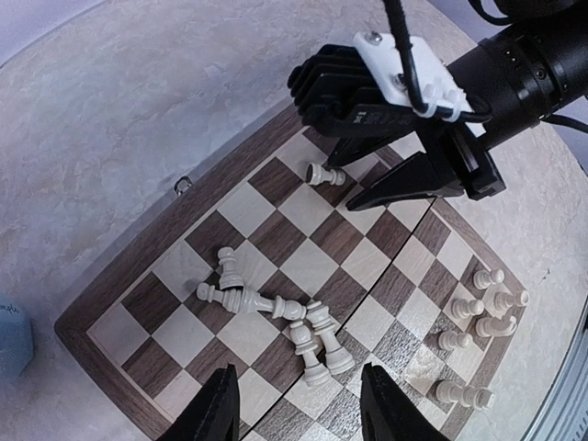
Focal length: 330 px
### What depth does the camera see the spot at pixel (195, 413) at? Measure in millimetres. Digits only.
67

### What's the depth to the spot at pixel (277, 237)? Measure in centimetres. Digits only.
22.3

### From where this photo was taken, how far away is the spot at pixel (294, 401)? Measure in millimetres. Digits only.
190

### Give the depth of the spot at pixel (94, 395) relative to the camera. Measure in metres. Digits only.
0.183

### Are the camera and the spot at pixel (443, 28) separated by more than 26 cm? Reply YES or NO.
YES

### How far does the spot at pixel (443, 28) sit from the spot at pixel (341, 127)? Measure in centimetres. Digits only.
44.3

